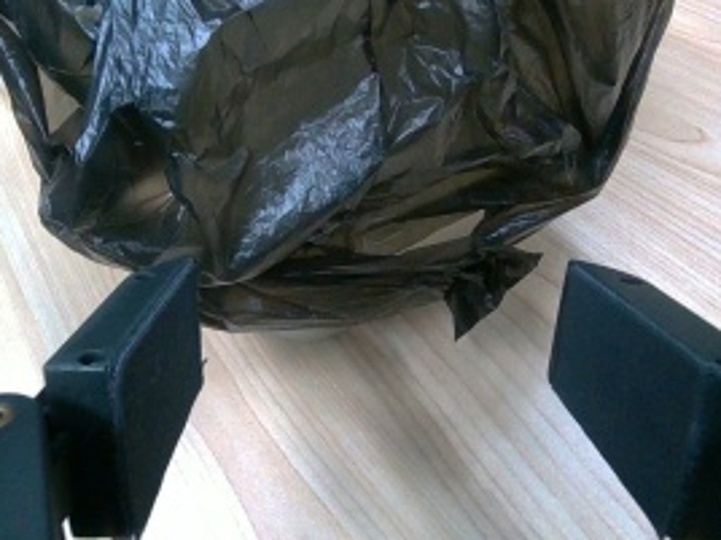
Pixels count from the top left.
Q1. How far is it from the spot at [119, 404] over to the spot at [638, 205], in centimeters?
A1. 22.4cm

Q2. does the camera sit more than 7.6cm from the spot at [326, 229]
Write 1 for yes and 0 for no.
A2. 1

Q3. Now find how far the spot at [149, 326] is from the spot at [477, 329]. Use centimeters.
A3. 16.0cm

